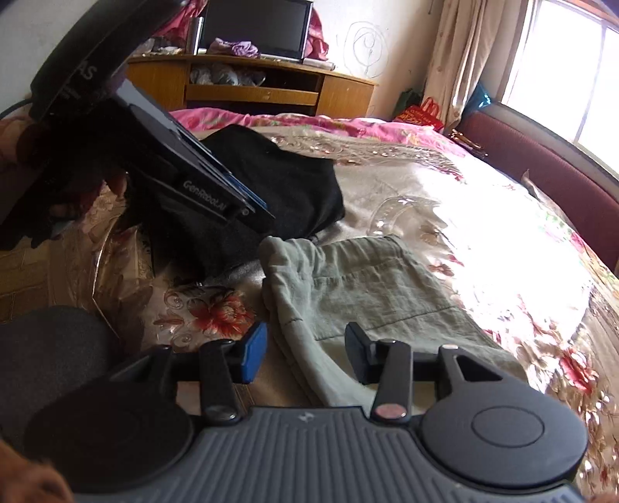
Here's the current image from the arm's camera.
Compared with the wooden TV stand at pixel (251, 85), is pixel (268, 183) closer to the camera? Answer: yes
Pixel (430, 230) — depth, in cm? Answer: Close to 39.9 centimetres.
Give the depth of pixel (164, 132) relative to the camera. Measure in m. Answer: Its depth is about 0.113 metres.
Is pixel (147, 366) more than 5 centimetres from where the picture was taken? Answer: yes
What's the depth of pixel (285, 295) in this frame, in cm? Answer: Roughly 18.2 centimetres from the viewpoint.
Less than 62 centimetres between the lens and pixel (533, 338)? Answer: yes
